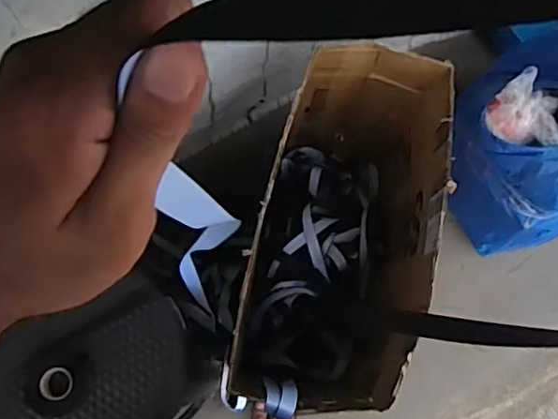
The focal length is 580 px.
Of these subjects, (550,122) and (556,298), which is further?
(556,298)

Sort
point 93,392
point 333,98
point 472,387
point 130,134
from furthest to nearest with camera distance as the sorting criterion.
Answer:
point 472,387, point 333,98, point 93,392, point 130,134

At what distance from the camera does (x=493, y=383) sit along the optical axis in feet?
5.10

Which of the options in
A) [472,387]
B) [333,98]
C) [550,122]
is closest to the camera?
[550,122]

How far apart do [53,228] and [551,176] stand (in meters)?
1.12

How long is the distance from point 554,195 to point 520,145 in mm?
119

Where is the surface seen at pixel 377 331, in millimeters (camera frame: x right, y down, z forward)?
(219, 271, 1283)

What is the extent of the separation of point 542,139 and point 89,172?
109.3cm

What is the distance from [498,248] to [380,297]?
0.34 m

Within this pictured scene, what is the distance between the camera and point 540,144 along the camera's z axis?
3.699 feet

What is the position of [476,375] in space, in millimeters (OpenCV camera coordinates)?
(525, 441, 1533)

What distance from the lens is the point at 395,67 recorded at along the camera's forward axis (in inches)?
40.68

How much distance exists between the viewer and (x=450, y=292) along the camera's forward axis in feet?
4.99

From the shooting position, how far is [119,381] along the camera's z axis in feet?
2.94

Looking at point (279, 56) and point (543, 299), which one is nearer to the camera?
point (279, 56)

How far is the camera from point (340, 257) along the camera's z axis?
124.7 centimetres

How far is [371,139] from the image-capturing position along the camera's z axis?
1.48m

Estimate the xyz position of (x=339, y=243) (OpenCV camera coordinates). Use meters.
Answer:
(0.132, 0.074, 1.266)

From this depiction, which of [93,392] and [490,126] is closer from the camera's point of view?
[93,392]

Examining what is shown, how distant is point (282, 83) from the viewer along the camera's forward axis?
49.08 inches

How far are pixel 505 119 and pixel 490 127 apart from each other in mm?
32

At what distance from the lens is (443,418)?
1.51 metres

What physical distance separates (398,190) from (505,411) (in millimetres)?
754
